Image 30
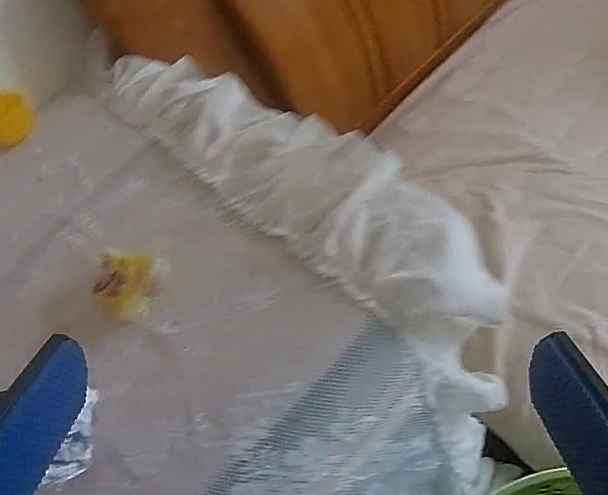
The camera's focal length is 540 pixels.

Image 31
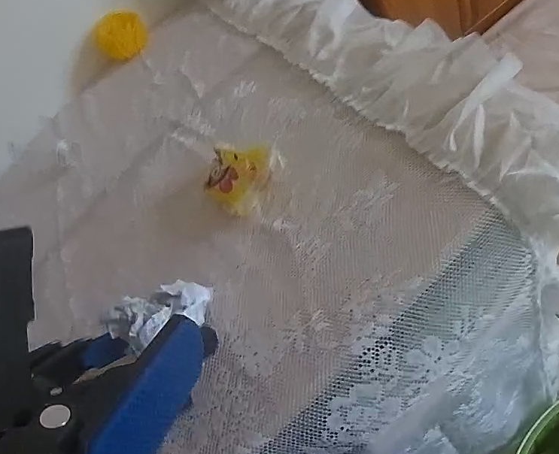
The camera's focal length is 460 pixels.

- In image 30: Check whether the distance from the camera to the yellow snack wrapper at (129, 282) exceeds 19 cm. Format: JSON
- {"estimate": true}
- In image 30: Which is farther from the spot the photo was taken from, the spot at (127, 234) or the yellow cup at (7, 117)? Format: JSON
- {"estimate": "yellow cup at (7, 117)"}
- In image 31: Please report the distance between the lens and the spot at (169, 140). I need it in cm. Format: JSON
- {"estimate_cm": 43.6}
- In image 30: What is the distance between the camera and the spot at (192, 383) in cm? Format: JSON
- {"estimate_cm": 33.3}
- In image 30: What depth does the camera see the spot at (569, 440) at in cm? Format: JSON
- {"estimate_cm": 9.1}
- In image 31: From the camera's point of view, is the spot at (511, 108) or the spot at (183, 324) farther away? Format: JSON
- {"estimate": "spot at (511, 108)"}
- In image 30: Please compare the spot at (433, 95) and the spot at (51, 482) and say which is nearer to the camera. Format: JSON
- {"estimate": "spot at (51, 482)"}
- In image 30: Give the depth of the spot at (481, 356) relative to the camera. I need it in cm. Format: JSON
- {"estimate_cm": 61.1}
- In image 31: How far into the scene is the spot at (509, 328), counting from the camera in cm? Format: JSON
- {"estimate_cm": 28.1}
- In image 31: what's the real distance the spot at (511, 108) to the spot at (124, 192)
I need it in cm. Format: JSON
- {"estimate_cm": 34.3}
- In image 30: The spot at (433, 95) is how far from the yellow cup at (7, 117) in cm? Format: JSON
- {"estimate_cm": 67.1}
